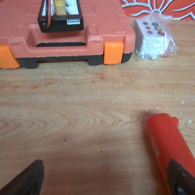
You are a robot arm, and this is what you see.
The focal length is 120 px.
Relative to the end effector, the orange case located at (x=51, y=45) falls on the left.
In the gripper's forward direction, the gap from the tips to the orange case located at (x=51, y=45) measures 17.1 centimetres.
